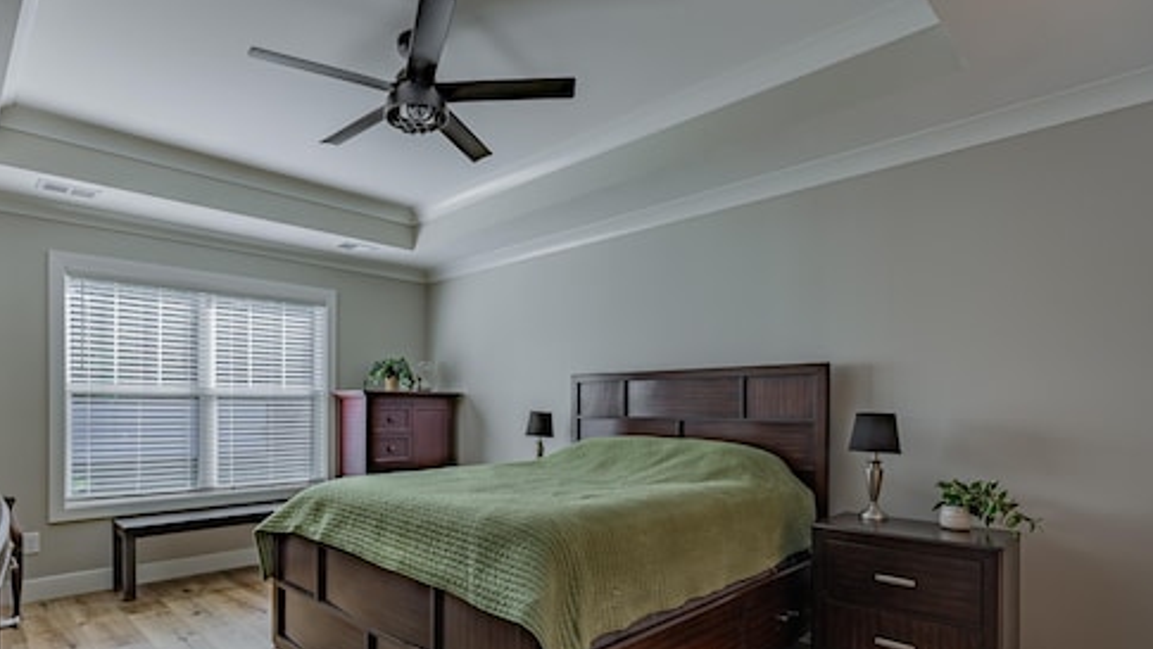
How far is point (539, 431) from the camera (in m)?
4.887
